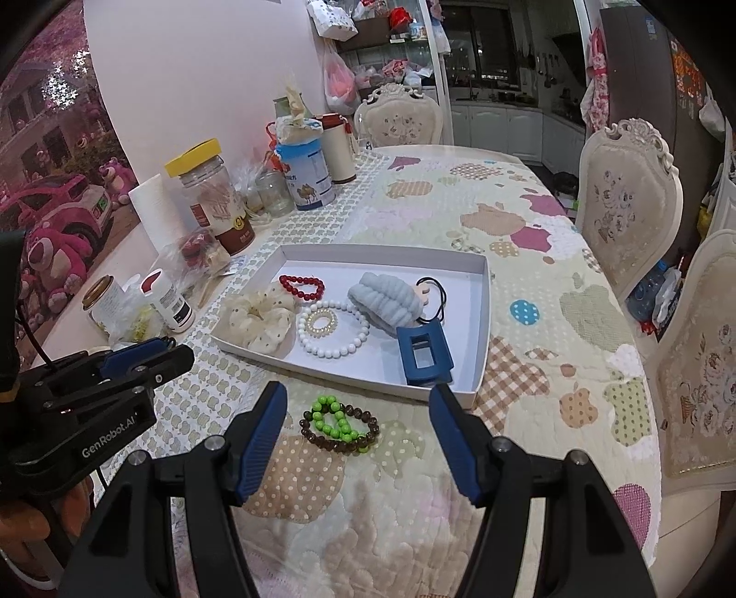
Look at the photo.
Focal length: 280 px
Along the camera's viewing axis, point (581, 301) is 11.6 in out.
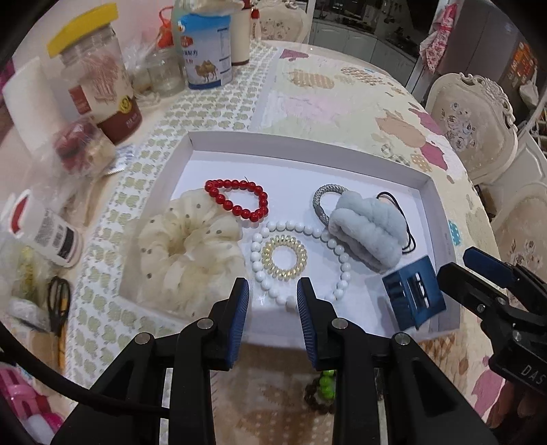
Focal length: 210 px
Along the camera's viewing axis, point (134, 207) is 8.4 in out.
